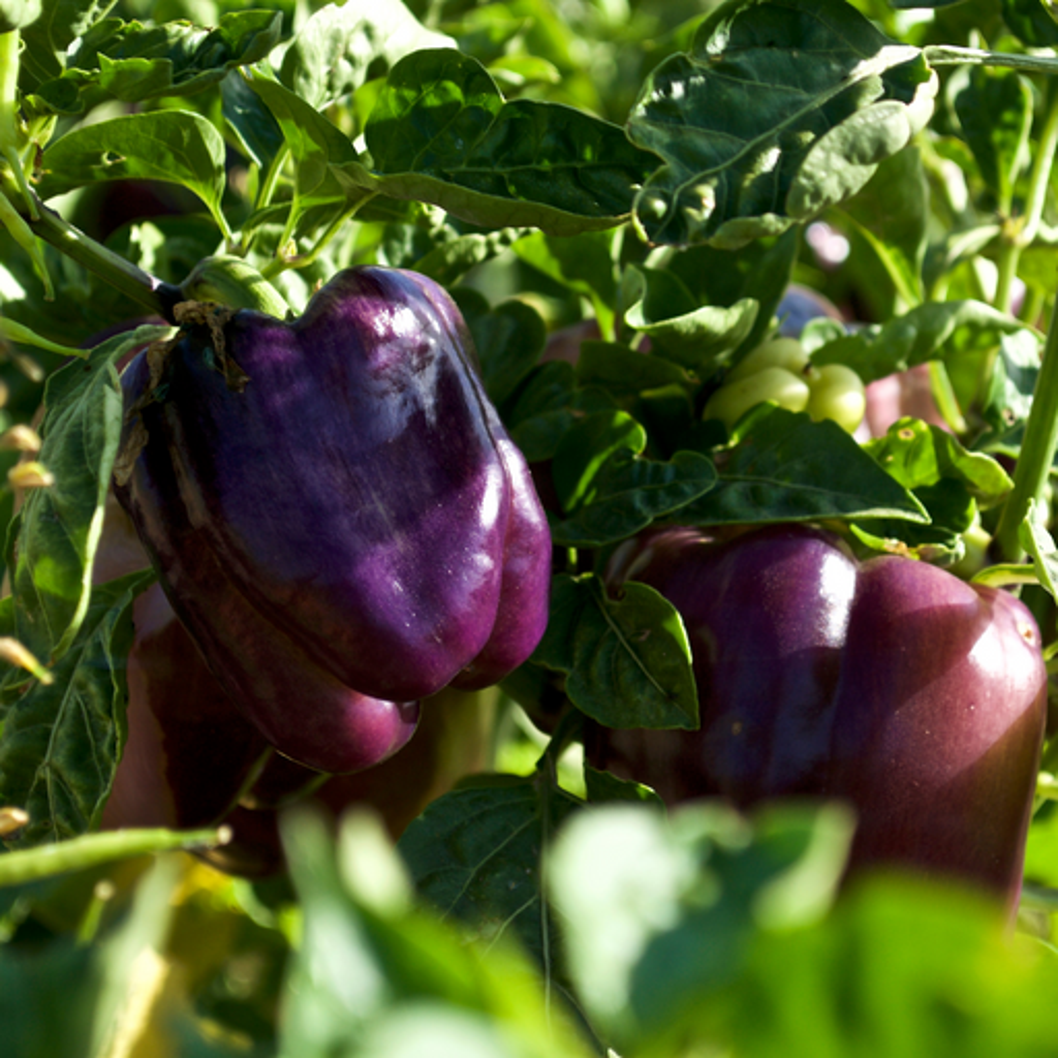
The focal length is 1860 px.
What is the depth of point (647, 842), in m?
0.262
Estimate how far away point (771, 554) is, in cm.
46.6
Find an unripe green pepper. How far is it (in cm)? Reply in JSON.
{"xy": [788, 387], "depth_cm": 51.7}
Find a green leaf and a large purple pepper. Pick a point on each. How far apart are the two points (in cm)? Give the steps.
Green leaf: at (71, 496), depth ≈ 37.6 cm
Large purple pepper: at (335, 513), depth ≈ 39.9 cm
Difference in the image plane ≈ 5.1 cm
Depth difference = 39.9 - 37.6 = 2.3 cm
Total distance = √(difference in the image plane² + depth difference²) = √(5.1² + 2.3²) = 5.6 cm
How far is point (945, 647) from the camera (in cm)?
44.9
